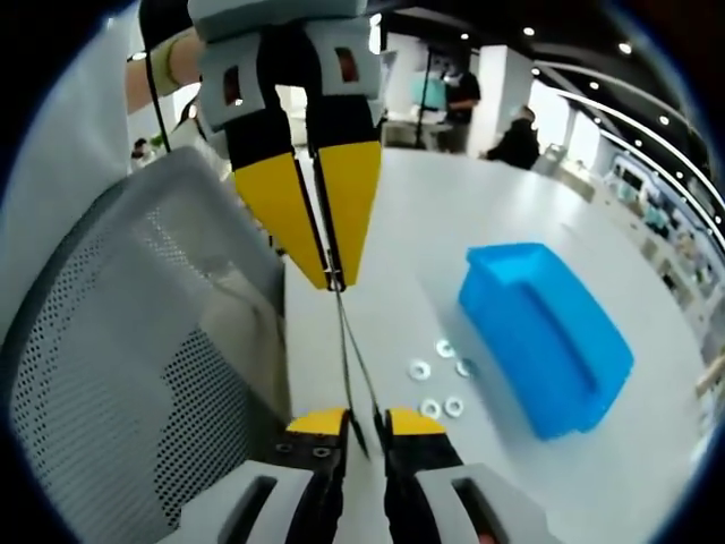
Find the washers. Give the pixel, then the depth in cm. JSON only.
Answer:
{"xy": [419, 367], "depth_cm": 16.7}

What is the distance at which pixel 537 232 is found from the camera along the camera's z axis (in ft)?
1.11

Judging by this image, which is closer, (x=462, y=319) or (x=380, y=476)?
(x=380, y=476)

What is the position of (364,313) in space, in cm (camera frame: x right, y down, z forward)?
(-0.1, 1.9, 20.2)

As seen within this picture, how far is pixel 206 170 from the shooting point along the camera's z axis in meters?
0.15

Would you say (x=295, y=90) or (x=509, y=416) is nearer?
(x=509, y=416)

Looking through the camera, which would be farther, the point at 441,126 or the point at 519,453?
the point at 441,126

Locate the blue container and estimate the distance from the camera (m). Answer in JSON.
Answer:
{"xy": [544, 329], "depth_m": 0.189}

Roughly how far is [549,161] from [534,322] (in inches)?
68.74

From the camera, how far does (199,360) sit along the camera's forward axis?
13.6 cm

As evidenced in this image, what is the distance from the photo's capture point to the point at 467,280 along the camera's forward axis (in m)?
0.20

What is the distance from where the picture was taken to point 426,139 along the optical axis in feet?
6.20

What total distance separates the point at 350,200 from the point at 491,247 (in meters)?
0.17

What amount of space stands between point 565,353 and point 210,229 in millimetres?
345

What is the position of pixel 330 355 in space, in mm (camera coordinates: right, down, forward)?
(-25, 47, 172)

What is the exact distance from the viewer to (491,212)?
0.37 meters

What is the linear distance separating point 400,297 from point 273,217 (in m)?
0.16

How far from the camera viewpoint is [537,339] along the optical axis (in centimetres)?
18.2

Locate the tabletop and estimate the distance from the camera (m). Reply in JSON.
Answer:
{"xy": [408, 227], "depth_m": 0.304}

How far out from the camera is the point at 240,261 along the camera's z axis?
19.8 cm
